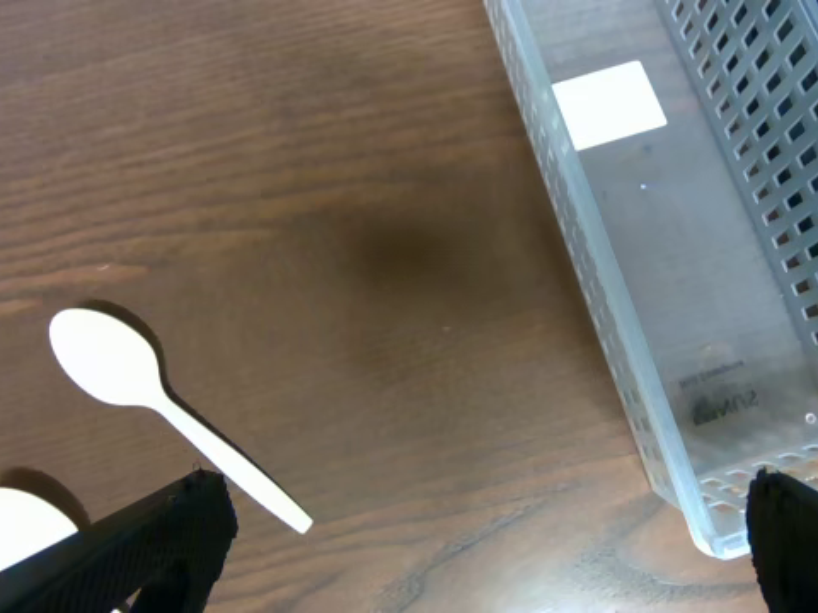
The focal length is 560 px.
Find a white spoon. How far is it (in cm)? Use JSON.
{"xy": [106, 355], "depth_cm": 29.0}
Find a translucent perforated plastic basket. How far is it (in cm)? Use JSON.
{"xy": [803, 363], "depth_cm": 28.9}
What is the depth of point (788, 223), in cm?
28.1
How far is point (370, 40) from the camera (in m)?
0.337
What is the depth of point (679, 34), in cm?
32.5
